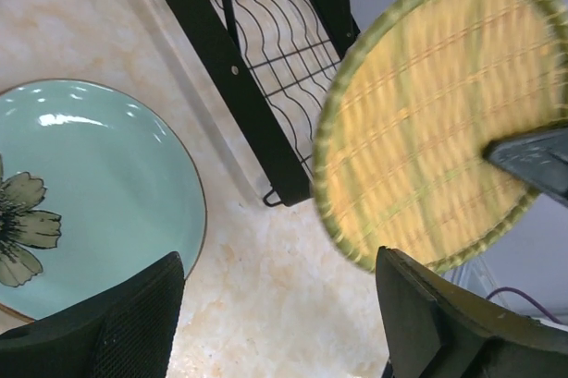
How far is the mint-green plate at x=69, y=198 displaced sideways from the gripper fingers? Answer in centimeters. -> left 16.9 cm
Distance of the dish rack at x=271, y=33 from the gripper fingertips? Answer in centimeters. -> 44.9 cm
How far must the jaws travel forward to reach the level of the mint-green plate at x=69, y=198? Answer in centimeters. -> 12.5 cm
